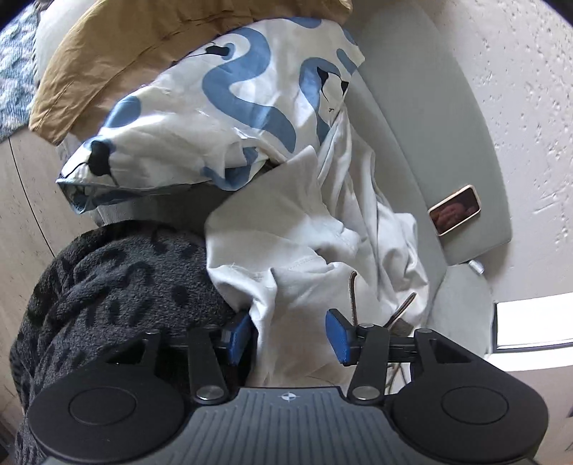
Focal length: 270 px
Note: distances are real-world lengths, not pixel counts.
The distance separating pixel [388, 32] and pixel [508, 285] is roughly 102.3 centimetres.
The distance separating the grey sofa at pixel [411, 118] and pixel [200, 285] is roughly 71.8 centimetres.
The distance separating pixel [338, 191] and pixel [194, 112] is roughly 17.0 centimetres.
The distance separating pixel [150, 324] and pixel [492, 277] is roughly 114.4 centimetres.
